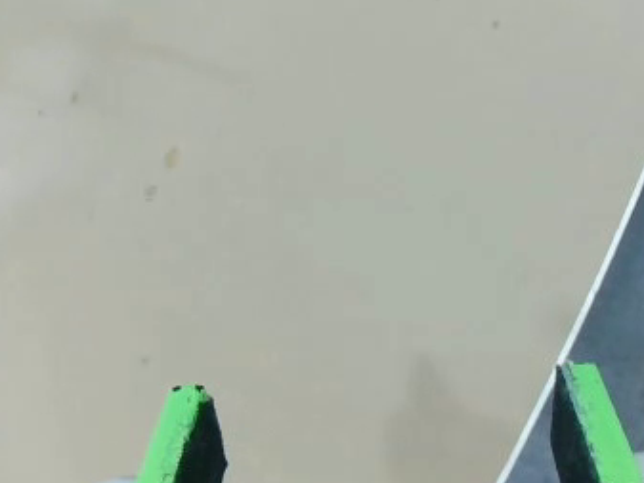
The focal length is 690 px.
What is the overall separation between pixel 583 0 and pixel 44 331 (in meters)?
0.343

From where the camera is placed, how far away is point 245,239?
350mm

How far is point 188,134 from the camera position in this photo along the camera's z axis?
0.364 meters

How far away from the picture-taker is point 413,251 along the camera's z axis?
0.329 m

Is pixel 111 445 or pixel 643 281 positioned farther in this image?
pixel 643 281

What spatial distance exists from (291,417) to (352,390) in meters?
0.034

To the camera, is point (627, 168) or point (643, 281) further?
point (643, 281)

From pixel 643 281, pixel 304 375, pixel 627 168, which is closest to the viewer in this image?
pixel 627 168

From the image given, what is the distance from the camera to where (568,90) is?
1.043 feet

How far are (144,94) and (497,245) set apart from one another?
20.8 cm

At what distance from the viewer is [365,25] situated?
34.6 cm

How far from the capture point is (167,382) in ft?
1.158

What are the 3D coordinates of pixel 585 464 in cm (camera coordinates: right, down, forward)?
(4.5, 3.9, 10.9)

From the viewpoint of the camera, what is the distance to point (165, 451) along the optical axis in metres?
0.117

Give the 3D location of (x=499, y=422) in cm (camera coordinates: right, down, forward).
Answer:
(8.3, 8.6, 31.1)

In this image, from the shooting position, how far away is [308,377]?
33.5 cm

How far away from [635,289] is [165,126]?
1.031 m

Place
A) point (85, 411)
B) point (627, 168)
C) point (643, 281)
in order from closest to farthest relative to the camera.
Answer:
point (627, 168)
point (85, 411)
point (643, 281)

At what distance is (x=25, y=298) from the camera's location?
38.1cm

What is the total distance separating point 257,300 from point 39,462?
16.8 cm

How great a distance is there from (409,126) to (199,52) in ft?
0.409

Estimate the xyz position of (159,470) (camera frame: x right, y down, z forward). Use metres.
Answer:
(-0.028, 0.039, 0.112)

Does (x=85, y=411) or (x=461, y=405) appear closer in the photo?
(x=461, y=405)
